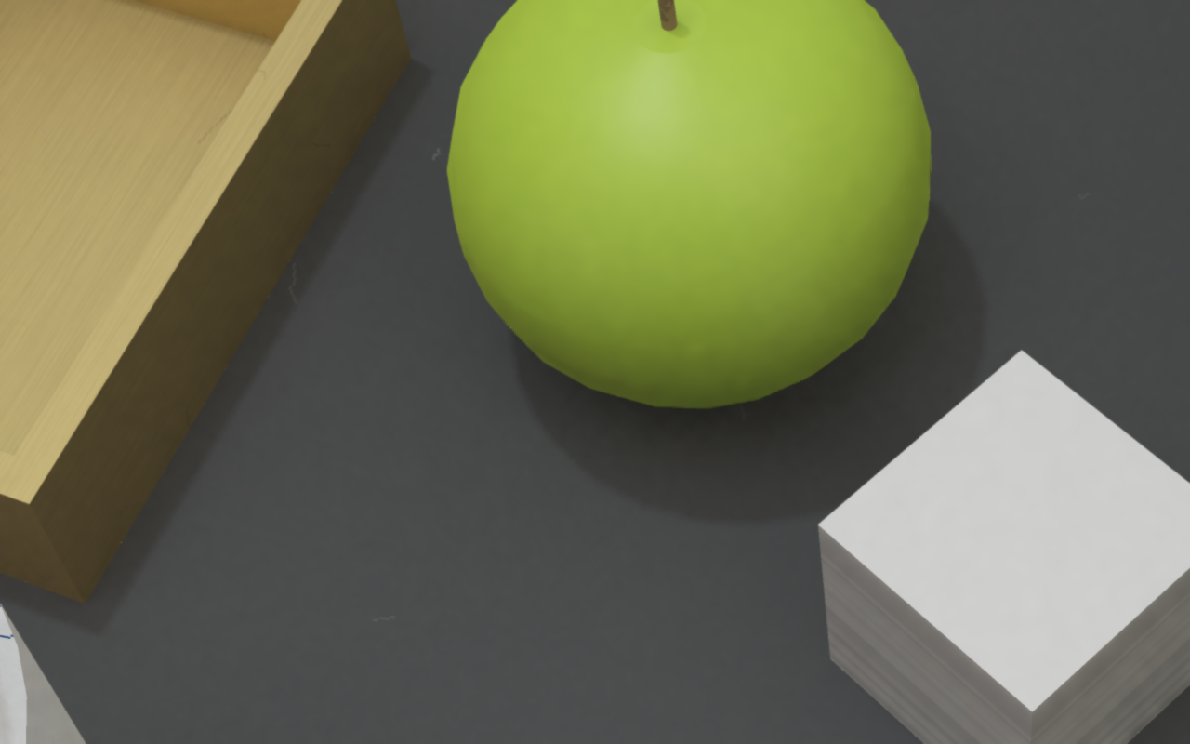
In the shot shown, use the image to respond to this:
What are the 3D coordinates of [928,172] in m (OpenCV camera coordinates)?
(0.054, -0.032, 0.447)

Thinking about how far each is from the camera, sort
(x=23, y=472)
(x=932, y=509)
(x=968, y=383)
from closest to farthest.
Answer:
(x=932, y=509), (x=23, y=472), (x=968, y=383)

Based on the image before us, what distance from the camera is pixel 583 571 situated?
1.509 ft

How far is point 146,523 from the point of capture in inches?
18.70

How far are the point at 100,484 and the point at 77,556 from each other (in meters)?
0.01

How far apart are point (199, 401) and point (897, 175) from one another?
133 millimetres

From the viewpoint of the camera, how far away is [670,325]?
42.8 centimetres

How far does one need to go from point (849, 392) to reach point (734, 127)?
7.1cm

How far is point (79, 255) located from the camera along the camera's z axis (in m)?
0.51

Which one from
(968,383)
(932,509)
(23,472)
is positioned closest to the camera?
(932,509)

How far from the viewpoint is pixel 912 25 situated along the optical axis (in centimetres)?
51.6

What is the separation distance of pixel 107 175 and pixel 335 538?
0.301 ft

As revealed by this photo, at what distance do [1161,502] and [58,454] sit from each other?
17.4 cm

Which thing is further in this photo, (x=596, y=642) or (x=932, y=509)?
(x=596, y=642)

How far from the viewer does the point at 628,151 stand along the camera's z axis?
420mm

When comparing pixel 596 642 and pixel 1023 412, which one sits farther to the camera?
pixel 596 642

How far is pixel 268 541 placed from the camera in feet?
1.54

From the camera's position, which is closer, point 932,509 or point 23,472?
point 932,509

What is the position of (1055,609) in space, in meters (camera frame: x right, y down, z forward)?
(0.066, 0.034, 0.398)

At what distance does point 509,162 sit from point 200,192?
67 mm

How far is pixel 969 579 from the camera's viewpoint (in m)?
0.40

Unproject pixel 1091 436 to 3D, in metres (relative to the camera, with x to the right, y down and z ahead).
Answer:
(0.074, 0.010, 0.413)

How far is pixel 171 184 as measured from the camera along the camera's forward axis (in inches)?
20.13
